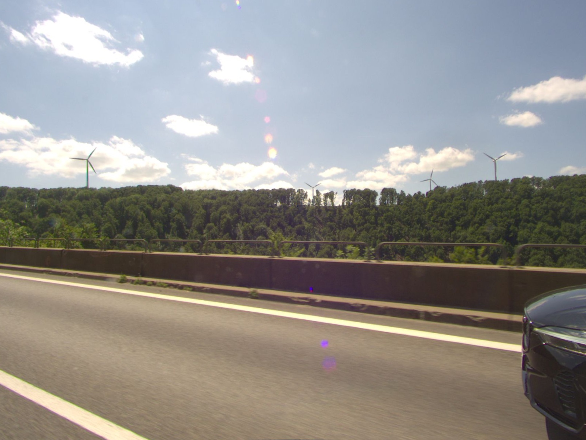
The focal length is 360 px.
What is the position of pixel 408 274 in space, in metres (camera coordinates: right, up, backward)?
(2.24, -1.02, -6.95)

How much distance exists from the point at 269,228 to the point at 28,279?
29.0 feet

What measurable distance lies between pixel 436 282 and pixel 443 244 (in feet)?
2.31

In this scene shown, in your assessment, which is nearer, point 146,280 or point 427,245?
point 427,245

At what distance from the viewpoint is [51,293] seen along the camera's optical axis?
882 centimetres

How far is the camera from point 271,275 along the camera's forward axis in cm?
864

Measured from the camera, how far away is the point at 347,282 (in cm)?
759

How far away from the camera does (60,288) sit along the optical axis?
32.3 ft

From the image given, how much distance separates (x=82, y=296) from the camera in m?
8.55

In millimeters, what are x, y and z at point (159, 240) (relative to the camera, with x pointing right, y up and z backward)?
(-4208, -631, -11322)

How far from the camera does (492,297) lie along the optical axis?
6149 mm

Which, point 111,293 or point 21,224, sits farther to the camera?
point 21,224

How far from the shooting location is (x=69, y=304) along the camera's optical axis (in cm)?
761

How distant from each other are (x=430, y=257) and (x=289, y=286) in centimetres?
704

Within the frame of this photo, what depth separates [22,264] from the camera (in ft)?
50.2

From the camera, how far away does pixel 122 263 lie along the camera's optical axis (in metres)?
11.9

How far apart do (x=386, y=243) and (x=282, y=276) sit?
2580mm

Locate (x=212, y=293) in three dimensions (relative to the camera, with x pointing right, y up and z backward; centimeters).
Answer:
(-194, -172, -870)

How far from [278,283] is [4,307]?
18.6ft

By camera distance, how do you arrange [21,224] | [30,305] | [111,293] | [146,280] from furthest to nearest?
[21,224]
[146,280]
[111,293]
[30,305]

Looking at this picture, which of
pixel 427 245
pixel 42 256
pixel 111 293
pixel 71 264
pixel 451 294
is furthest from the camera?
pixel 42 256

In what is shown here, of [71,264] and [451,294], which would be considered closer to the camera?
[451,294]

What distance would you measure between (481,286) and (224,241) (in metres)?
6.26
